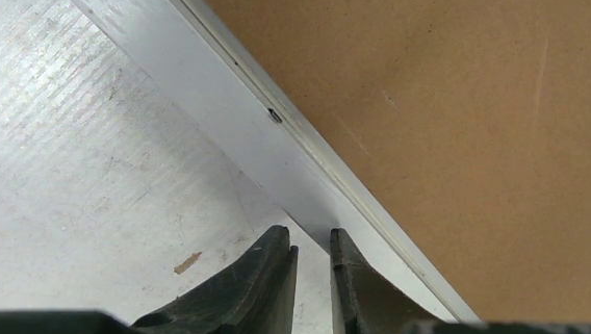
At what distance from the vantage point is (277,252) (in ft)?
0.382

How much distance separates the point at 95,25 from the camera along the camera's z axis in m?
0.137

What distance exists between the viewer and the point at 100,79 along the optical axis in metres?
0.142

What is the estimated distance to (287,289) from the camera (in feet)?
0.435

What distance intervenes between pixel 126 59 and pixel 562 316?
0.648 feet

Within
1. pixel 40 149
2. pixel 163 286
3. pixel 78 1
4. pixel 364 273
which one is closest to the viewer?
pixel 364 273

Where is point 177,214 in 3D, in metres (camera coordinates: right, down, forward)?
(-0.042, 0.017, 0.163)

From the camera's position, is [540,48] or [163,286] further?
[163,286]

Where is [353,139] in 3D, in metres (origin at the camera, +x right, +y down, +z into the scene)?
(0.018, -0.008, 0.140)

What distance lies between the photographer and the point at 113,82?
0.143 meters

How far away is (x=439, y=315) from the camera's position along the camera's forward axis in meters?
0.173

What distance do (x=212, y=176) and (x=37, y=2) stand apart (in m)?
0.072

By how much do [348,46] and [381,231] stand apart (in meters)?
0.063

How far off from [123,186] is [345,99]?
0.264 feet

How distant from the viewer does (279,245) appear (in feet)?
0.406

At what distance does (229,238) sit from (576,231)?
0.135 metres

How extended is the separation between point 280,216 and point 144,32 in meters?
0.080

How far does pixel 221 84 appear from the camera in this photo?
128 mm

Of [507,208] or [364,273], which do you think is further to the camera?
[507,208]

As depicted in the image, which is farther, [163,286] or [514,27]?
[163,286]

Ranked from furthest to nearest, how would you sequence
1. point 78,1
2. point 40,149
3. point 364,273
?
point 40,149
point 78,1
point 364,273

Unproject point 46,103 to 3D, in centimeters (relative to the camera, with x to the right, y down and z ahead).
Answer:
(-7.5, -1.9, 14.2)

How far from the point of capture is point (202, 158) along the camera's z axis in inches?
6.19
